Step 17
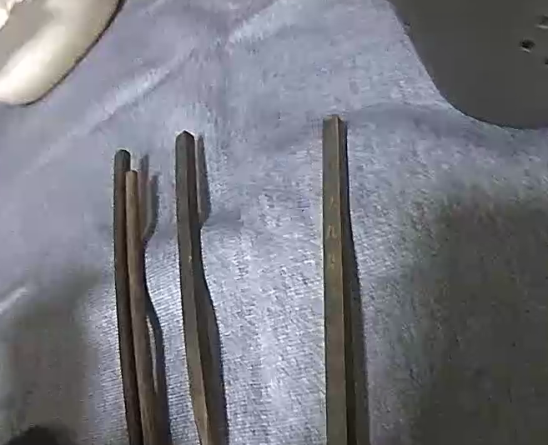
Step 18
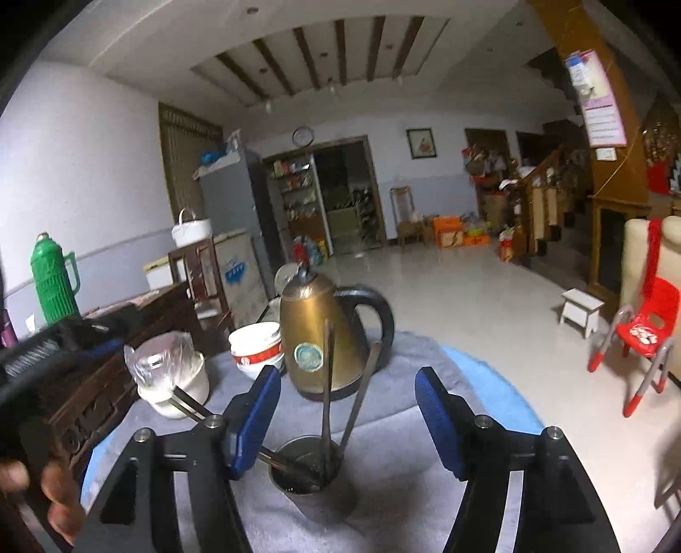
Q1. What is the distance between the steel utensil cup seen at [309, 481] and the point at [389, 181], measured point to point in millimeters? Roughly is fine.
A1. They're about 4632 millimeters apart.

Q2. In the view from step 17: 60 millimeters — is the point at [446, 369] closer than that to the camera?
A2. no

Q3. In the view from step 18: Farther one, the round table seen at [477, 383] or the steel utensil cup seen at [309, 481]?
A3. The round table is the farther one.

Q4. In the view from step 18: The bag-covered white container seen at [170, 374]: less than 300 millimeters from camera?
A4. no

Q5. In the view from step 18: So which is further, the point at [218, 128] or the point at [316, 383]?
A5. The point at [218, 128] is further away.

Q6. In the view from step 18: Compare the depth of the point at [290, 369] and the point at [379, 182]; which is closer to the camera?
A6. The point at [290, 369] is in front.

